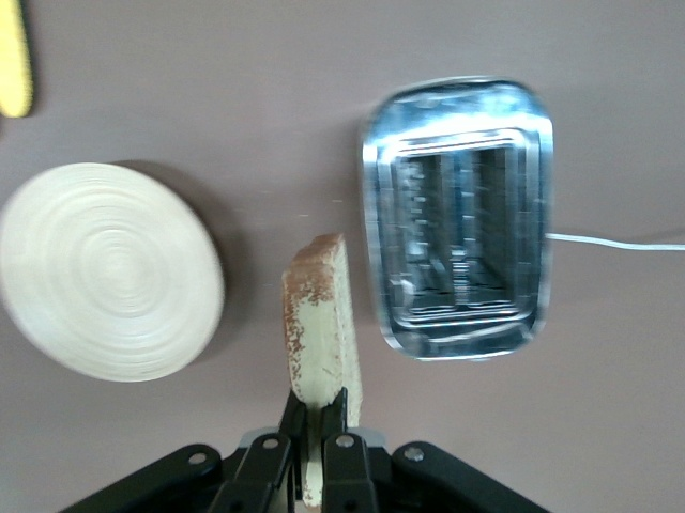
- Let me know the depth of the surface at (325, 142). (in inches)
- 20.3 in.
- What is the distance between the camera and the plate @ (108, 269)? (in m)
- 0.565 m.
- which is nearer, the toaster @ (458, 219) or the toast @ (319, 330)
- The toast.
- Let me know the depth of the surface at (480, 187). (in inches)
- 17.6 in.
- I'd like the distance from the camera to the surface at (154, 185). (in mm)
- 508 mm.
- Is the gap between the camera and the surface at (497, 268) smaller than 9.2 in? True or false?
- False.
